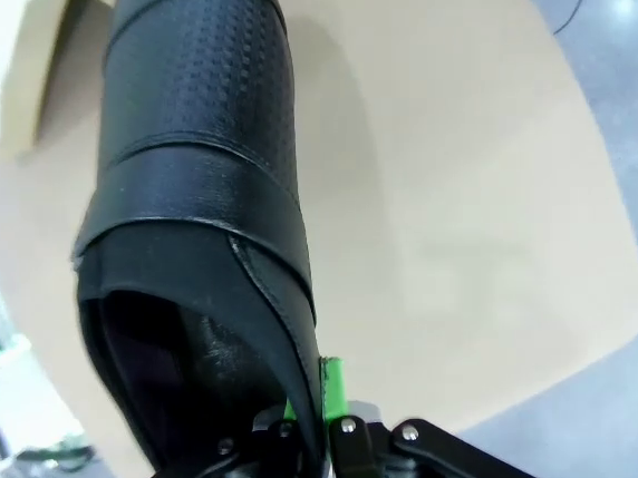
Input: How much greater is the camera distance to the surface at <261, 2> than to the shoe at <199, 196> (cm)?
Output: Around 3.1 cm.
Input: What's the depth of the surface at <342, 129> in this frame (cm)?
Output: Around 28.3 cm.
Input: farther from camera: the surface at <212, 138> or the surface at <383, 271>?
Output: The surface at <383, 271>.
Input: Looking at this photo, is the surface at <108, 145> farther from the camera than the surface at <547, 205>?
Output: No.
